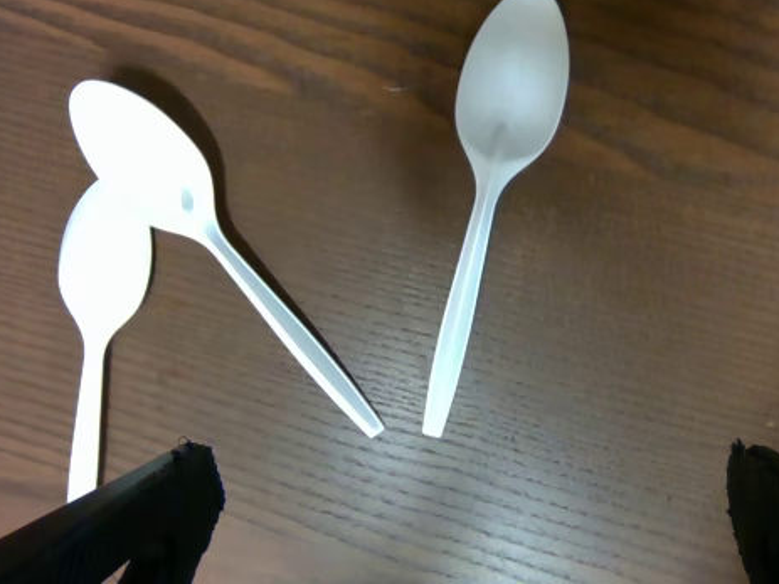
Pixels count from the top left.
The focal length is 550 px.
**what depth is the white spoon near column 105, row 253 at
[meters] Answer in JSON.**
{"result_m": 0.215}

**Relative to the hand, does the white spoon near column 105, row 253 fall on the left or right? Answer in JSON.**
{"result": "left"}

